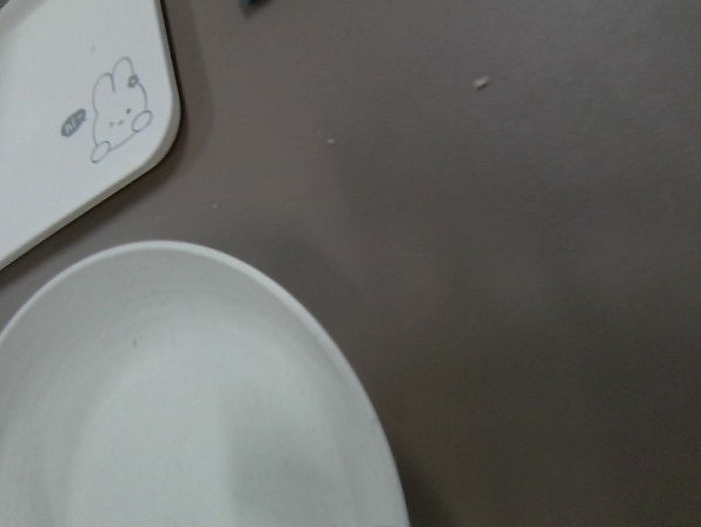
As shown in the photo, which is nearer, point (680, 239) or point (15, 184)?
point (680, 239)

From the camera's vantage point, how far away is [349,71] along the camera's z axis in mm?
274

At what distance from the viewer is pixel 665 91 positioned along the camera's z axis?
0.649ft

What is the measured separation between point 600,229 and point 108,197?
0.296 meters

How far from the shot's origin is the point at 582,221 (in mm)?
205

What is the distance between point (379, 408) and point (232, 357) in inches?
2.66

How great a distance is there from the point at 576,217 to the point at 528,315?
0.041 m

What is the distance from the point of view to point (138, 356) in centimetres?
22.5

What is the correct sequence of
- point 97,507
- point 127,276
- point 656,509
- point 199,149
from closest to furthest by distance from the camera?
point 656,509
point 127,276
point 97,507
point 199,149

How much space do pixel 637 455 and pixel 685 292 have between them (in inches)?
2.26

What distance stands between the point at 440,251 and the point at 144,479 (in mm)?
154

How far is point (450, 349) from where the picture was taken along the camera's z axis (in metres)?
0.222

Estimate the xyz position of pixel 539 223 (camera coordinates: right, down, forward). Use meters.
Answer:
(0.074, -0.016, 0.213)

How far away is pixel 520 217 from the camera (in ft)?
0.712

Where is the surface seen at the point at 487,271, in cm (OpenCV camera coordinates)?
(5.5, 0.3, 22.0)

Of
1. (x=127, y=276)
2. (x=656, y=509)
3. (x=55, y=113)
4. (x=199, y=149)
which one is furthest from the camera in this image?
(x=55, y=113)

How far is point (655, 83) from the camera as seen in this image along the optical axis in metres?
0.200

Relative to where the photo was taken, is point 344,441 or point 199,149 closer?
point 344,441

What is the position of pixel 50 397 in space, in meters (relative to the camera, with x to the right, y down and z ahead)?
(-0.127, 0.057, 0.231)

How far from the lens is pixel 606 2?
21.4 cm

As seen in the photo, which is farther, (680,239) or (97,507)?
(97,507)

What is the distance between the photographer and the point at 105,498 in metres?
0.228

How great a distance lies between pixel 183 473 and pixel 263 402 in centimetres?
4.7
